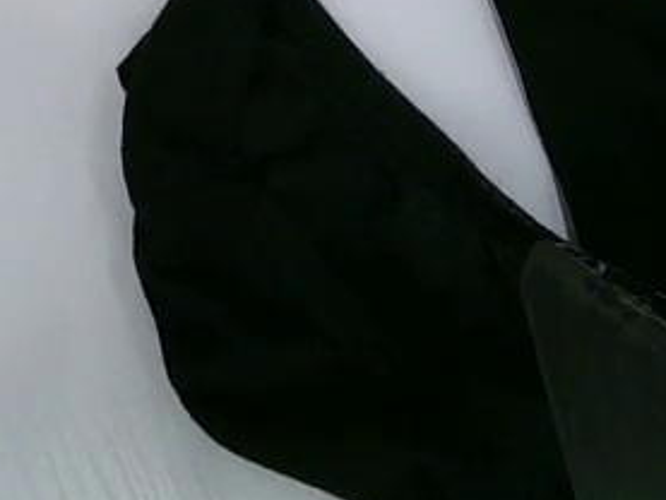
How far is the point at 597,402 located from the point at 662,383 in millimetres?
21

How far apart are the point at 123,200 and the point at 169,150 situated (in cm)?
2.3

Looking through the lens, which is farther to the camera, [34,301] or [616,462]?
[34,301]

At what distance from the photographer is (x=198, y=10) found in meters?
0.26

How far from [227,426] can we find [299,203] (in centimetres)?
6.2

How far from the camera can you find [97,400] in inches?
10.17

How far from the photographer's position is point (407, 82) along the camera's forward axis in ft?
0.88

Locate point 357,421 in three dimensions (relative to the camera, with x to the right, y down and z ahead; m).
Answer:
(0.006, 0.042, 0.241)

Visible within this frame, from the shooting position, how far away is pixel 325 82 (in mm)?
262

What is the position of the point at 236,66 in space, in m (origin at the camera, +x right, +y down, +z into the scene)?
(-0.027, -0.052, 0.258)

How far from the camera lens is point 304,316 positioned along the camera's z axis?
0.815 feet

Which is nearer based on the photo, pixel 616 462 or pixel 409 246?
pixel 616 462

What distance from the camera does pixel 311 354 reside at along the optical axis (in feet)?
0.81

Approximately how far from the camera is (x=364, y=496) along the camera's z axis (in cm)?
23.9

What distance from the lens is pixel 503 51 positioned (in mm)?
270

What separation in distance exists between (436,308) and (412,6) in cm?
9.0

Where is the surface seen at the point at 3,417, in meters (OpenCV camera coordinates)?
(-0.091, 0.046, 0.258)

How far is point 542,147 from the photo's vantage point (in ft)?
0.87

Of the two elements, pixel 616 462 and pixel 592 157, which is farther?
pixel 592 157

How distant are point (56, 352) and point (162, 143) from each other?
0.214ft

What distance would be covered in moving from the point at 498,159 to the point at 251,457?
10.5 cm
